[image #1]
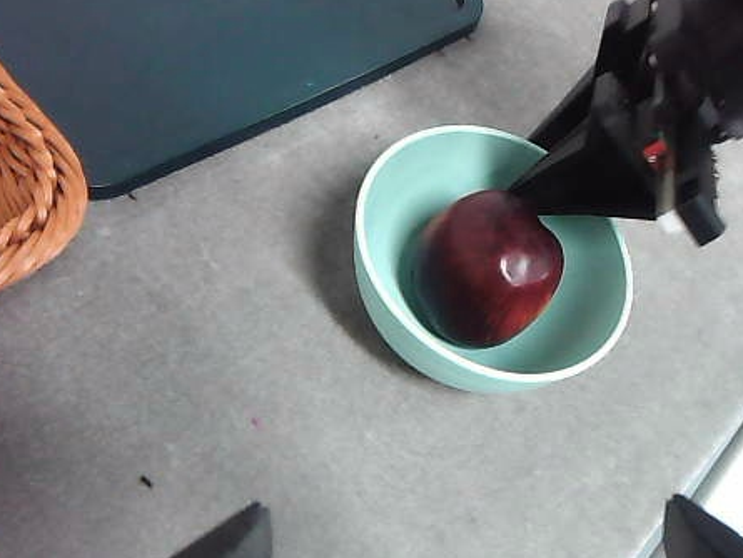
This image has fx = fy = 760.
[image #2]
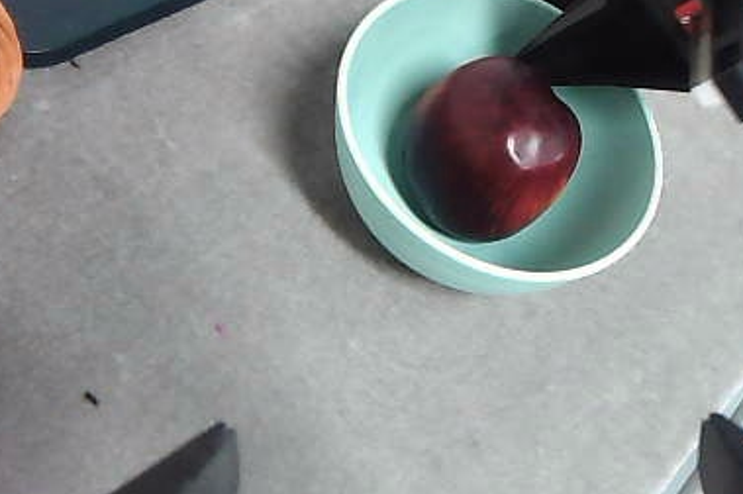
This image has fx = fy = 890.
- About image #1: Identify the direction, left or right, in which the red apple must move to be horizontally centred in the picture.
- left
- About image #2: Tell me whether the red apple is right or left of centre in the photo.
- right
